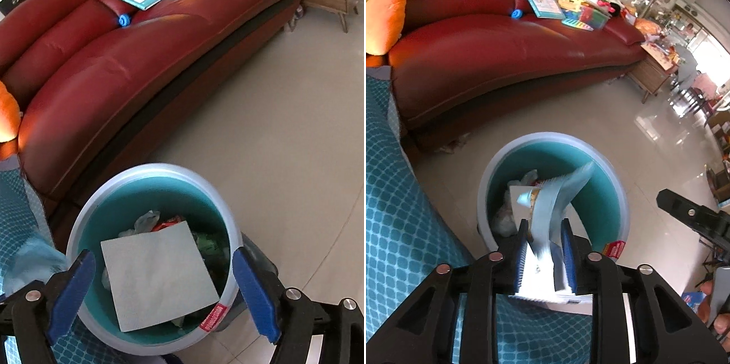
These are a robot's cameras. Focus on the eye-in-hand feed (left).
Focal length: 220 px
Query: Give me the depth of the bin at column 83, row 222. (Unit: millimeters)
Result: 281 millimeters.
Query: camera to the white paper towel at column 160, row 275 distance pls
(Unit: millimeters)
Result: 267 millimeters.
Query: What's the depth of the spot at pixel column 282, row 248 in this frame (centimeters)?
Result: 55.0 centimeters.
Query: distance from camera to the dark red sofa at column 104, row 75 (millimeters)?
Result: 510 millimeters.
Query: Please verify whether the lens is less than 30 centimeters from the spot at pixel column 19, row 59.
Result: No.
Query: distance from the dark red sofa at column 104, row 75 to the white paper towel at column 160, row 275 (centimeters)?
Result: 51.5 centimeters.
